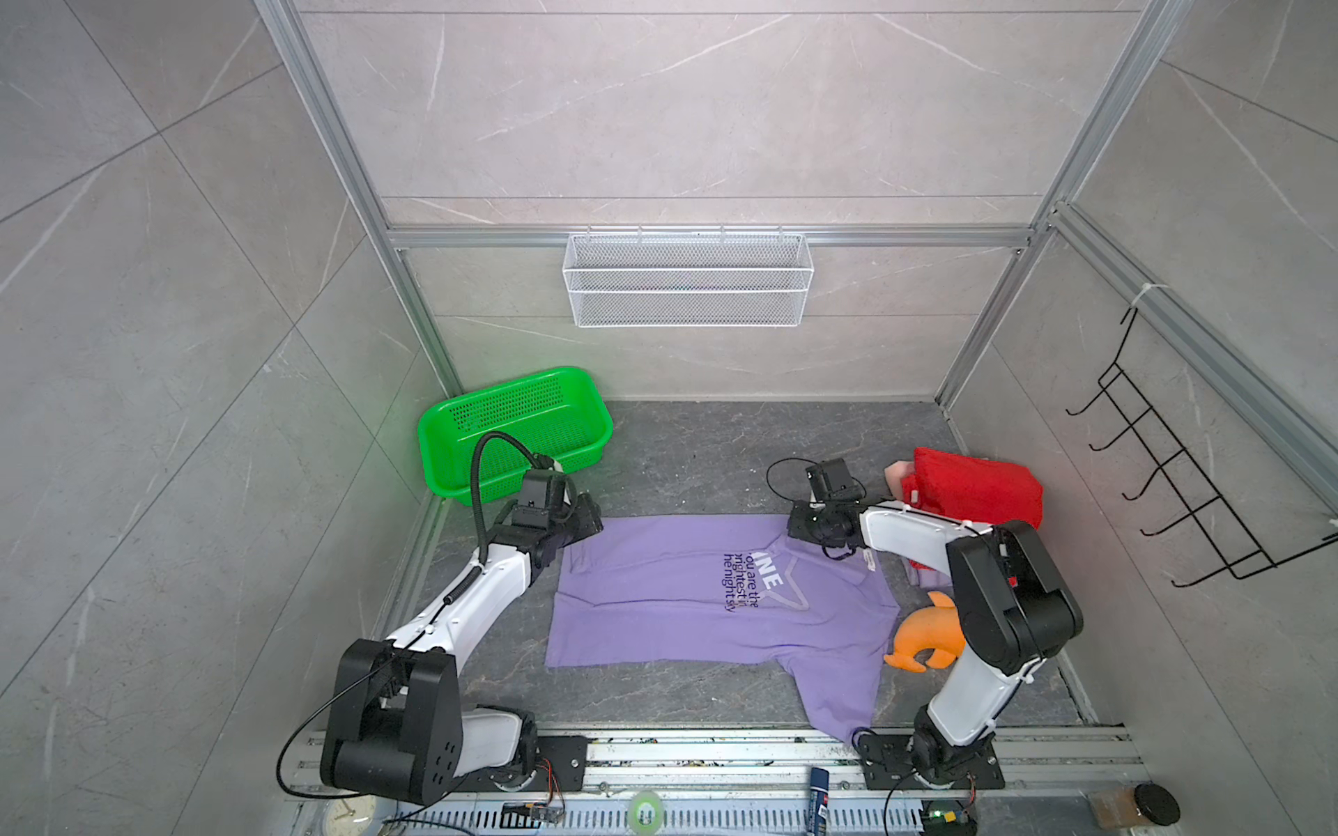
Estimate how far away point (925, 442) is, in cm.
115.6
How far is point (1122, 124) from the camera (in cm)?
78.2
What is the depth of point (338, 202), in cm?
84.1
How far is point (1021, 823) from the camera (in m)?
0.708
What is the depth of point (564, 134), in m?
0.811
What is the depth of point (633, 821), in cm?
70.4
